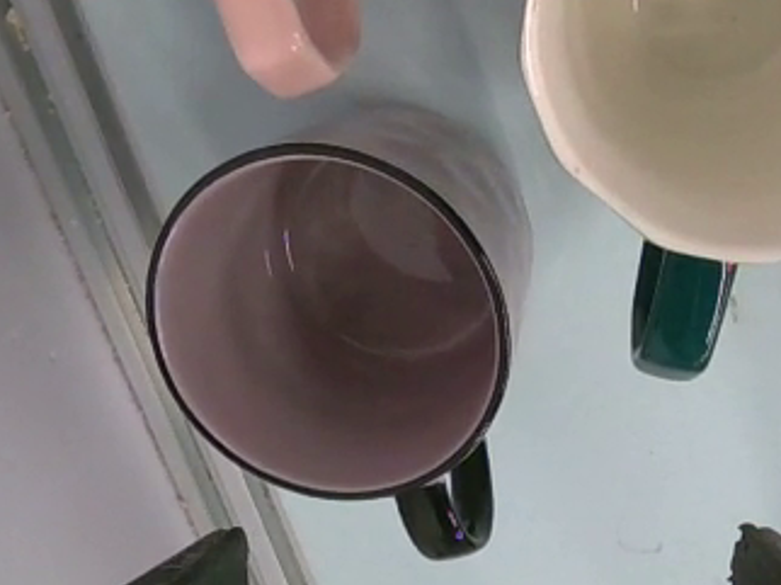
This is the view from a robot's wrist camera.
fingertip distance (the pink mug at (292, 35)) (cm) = 10.9
